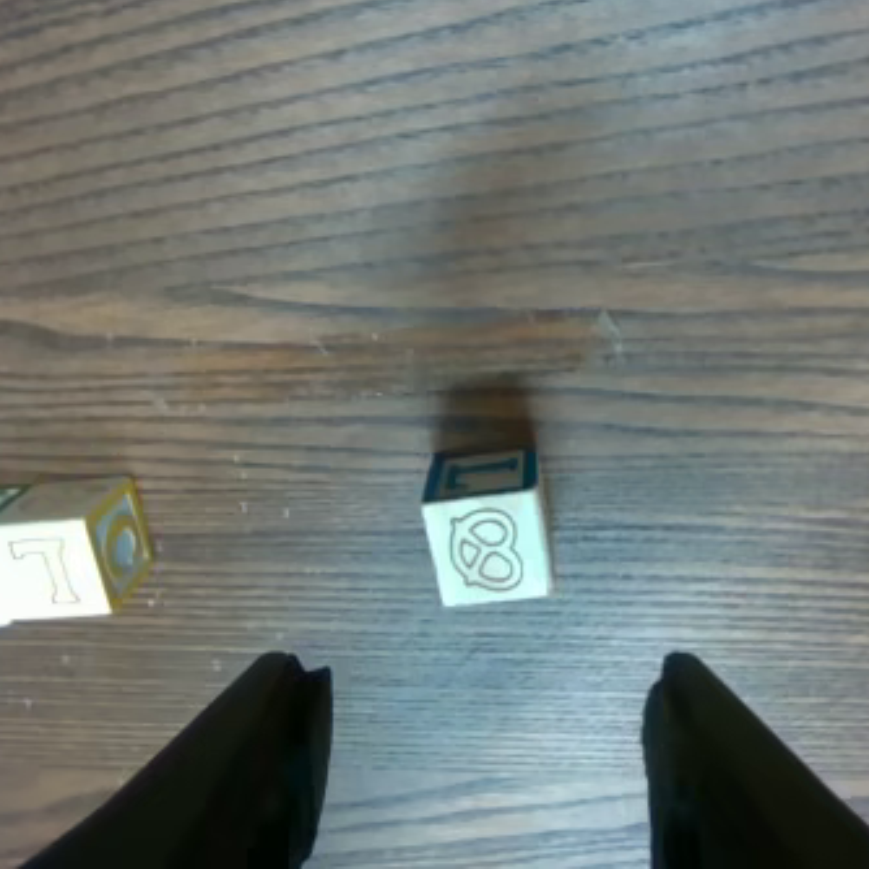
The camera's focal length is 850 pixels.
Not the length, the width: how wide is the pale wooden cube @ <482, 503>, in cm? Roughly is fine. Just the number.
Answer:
3
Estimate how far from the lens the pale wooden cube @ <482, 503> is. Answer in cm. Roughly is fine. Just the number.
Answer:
21
